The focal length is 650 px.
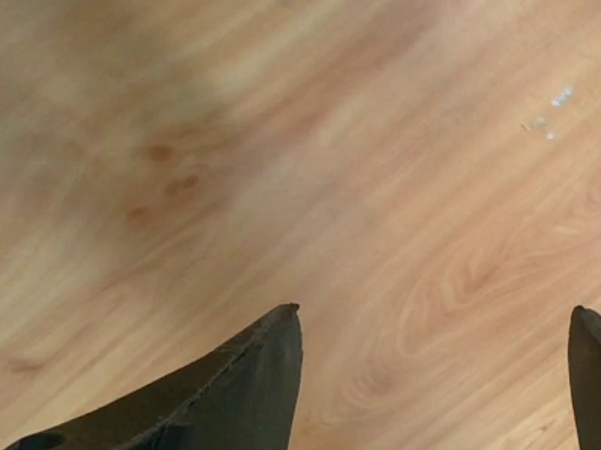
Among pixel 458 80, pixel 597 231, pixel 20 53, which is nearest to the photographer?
pixel 20 53

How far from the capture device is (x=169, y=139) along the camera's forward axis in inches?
7.45

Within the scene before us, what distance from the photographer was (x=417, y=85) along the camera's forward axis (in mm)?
193

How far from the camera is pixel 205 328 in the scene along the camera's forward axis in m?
0.218

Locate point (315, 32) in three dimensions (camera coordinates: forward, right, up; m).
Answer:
(0.182, 0.005, 0.053)

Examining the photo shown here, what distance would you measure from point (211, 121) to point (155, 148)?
17 mm

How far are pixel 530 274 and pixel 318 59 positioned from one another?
0.374ft

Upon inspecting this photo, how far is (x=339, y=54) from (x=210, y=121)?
4.0cm

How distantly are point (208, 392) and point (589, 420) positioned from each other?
0.233 ft

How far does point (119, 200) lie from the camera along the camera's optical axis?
0.195 meters

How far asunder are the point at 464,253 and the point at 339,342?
0.177 feet

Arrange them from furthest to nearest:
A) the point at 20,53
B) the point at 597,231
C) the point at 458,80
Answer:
the point at 597,231
the point at 458,80
the point at 20,53

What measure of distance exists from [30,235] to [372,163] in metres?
0.097

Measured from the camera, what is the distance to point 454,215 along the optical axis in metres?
0.216

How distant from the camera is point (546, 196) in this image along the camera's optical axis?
220 mm

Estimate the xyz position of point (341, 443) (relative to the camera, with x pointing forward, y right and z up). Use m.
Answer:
(0.253, 0.016, -0.085)

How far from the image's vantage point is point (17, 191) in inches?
7.45

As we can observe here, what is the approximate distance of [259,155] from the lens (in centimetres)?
19.5

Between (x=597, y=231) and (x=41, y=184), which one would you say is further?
(x=597, y=231)

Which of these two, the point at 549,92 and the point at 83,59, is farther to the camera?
the point at 549,92

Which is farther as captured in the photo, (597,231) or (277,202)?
(597,231)

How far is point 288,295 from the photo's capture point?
8.60 inches

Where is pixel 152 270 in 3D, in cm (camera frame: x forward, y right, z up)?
(20.6, -4.2, -1.4)
